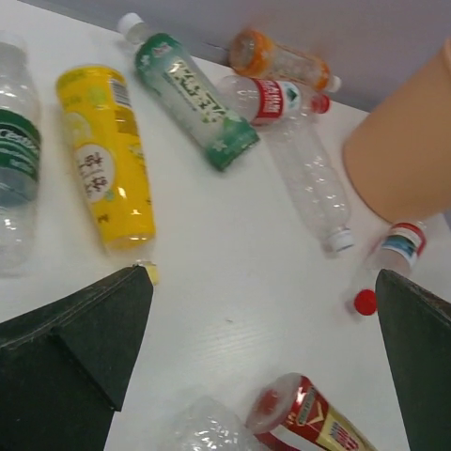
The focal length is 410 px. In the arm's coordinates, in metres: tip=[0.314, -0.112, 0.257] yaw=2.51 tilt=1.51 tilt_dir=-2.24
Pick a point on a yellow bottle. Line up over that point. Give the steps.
Yellow bottle: at (101, 129)
Where the gripper would land: (83, 398)
Offset right in the picture ~ -0.058 m, after correcting for the viewing angle (in raw pixels, the point is right of the landing spot)
Offset up in the picture ~ 0.214 m
Picture right, in the arm's axes = (cos(yaw), sin(yaw)) = (cos(2.51), sin(2.51)) = (-0.807, 0.590)
Picture up, in the arm's axes = (-sin(yaw), cos(yaw)) = (-0.590, -0.807)
Move = offset right * picture right + offset up * picture up = -0.058 * (-0.807, 0.590) + 0.214 * (-0.590, -0.807) = (-0.079, -0.207) m
New position = tip + move = (0.314, -0.112) + (-0.079, -0.207) = (0.235, -0.319) m
Length of the move = sqrt((-0.079)**2 + (-0.207)**2) = 0.222 m
Already lined up (within 0.02 m)? 0.222 >= 0.02, so no
